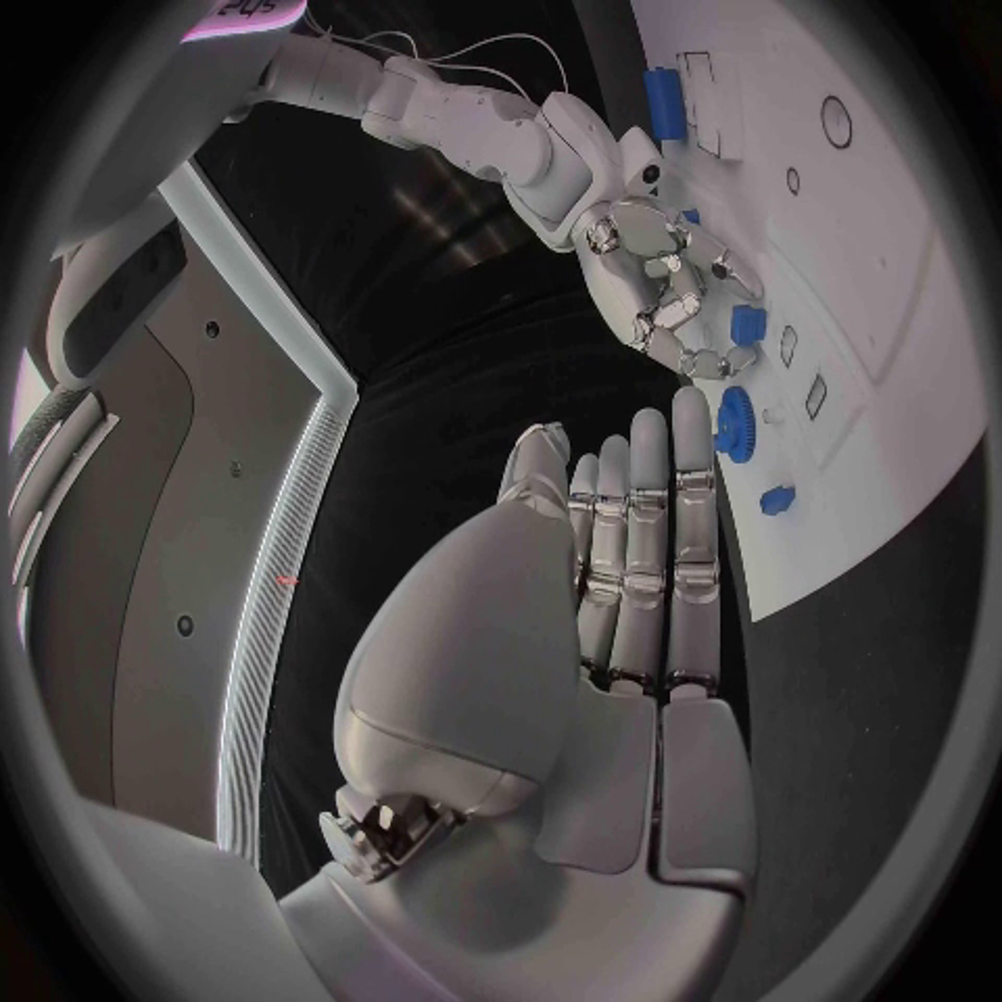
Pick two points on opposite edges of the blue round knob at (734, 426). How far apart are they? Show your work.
Actual size ≈ 5.3 cm
Opposite edges: (734, 387), (734, 462)
Apparent size = 462 - 387 = 75 px
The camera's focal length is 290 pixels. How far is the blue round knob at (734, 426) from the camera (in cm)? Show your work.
Distance = focal length * actual size / apparent size = 290 * 5.3 / 75 = 20.5 cm
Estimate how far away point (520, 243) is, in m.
0.951
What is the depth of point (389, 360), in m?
1.500
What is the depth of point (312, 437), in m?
1.317
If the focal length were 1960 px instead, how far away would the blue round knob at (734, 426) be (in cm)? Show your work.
Distance = focal length * actual size / apparent size = 1960 * 5.3 / 75 = 138.5 cm
